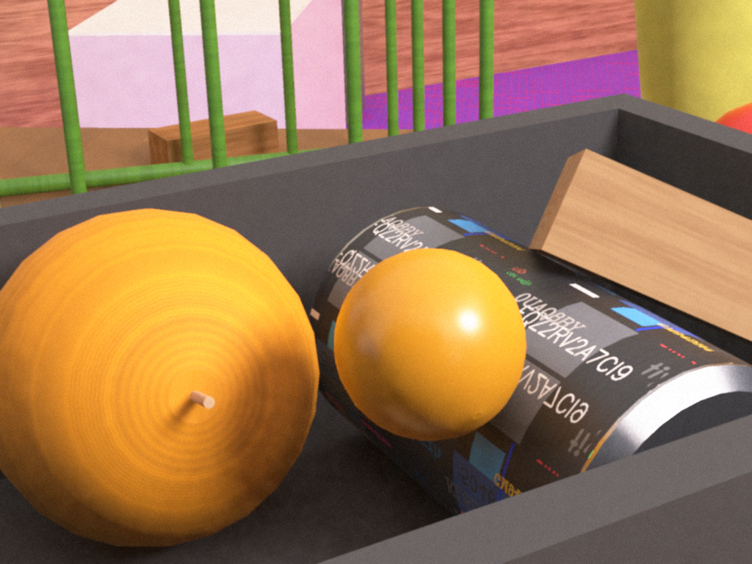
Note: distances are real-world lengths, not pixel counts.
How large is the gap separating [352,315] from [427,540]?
7.2 centimetres

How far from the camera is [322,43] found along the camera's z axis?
205.0 cm

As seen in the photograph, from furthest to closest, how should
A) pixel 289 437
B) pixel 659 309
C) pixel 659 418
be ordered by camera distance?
1. pixel 659 309
2. pixel 289 437
3. pixel 659 418

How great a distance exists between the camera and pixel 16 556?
31.3 cm

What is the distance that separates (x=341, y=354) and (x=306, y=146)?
39.4 cm

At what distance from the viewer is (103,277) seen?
27.8 centimetres

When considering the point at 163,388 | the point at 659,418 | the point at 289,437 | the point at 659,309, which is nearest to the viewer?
the point at 659,418

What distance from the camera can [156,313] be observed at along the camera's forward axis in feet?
0.904

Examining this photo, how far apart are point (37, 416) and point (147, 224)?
0.050 meters

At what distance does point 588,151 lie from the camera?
29.4 cm

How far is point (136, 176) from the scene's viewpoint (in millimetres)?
583

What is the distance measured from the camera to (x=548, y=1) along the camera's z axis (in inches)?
148.39

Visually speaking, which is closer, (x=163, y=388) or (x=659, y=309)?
(x=163, y=388)

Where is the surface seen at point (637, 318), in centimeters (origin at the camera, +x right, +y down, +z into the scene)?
(5.7, 0.8, 27.7)

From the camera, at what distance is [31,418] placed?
0.276 metres

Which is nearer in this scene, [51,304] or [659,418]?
[659,418]

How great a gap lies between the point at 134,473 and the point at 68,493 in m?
0.016

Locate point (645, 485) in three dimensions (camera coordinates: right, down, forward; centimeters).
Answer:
(4.3, 3.2, 20.2)

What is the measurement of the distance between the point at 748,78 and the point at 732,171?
15.9 centimetres

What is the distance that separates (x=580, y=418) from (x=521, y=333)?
21 mm

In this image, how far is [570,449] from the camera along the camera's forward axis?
25.0 cm

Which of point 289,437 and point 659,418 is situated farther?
point 289,437

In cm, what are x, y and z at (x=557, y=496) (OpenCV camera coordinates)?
(2.9, 3.4, 20.0)
